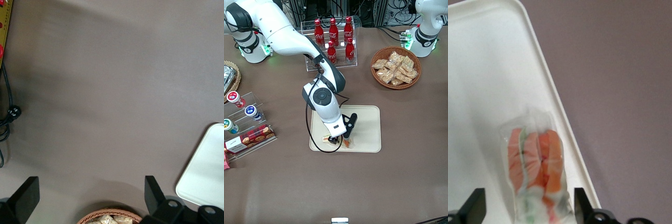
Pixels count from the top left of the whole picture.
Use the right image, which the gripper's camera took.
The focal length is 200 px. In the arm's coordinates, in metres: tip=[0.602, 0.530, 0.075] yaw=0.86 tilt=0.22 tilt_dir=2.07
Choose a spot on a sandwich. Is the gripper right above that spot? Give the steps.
Sandwich: pixel (535, 171)
Where the gripper would land: (531, 184)
Error right in the image ≈ 0.005 m
Error up in the image ≈ 0.012 m
Image right, in the arm's axes = (cos(yaw), sin(yaw)) = (cos(0.86), sin(0.86)) = (0.652, 0.758)
Image up, in the arm's axes = (-sin(yaw), cos(yaw)) = (-0.758, 0.652)
Move = error right × image right + error up × image up = 0.005 × (0.652, 0.758) + 0.012 × (-0.758, 0.652) = (-0.006, 0.012) m
New position = tip + move = (0.602, 0.530) + (-0.006, 0.012) = (0.596, 0.542) m
Length of the move = √((-0.006)² + 0.012²) = 0.013 m
Lined up (within 0.02 m)? 0.013 < 0.02, so yes
